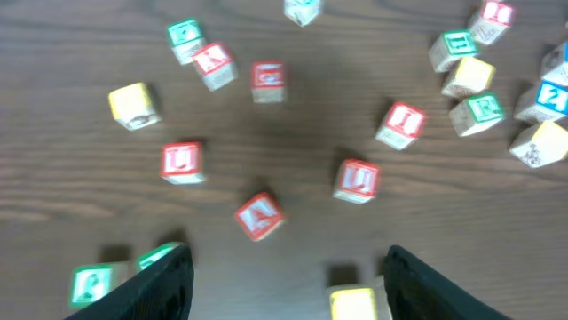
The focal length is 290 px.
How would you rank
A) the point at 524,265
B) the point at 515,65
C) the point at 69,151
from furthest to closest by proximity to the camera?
the point at 515,65 → the point at 69,151 → the point at 524,265

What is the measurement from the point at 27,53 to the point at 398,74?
16.61 inches

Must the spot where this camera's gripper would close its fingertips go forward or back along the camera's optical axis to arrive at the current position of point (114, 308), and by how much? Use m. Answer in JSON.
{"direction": "back", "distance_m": 0.036}

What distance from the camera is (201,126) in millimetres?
301

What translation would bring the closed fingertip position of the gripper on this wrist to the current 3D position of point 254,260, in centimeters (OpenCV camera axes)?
(-2.8, 5.7, 16.8)

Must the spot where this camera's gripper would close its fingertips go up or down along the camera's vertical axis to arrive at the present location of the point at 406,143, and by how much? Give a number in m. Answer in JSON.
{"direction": "up", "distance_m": 0.050}

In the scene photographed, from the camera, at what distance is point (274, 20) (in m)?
0.341

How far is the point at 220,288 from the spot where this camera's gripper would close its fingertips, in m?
0.188

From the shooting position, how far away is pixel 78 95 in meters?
0.311

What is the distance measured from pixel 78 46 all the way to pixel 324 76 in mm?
285

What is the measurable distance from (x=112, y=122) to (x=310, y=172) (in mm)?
214

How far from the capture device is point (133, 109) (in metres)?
0.272

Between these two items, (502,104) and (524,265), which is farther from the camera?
(502,104)

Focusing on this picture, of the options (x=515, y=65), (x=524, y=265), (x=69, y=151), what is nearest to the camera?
(x=524, y=265)

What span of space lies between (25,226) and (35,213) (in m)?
0.013

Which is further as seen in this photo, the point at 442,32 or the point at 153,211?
the point at 442,32

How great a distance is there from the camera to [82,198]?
278 millimetres

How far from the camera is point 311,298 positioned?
254mm

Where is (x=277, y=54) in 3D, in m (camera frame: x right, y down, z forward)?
(-0.010, -0.120, 0.327)

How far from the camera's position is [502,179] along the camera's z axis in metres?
0.286

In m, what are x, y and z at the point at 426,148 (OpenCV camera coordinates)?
(0.144, -0.012, 0.295)

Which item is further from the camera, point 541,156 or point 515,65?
point 515,65

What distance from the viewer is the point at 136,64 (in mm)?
323

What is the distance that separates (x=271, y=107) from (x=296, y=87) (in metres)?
0.036

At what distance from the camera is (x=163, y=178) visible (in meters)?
0.284

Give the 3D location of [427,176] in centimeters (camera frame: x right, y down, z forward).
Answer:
(14.1, 1.6, 28.6)

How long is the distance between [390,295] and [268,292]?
0.192 metres
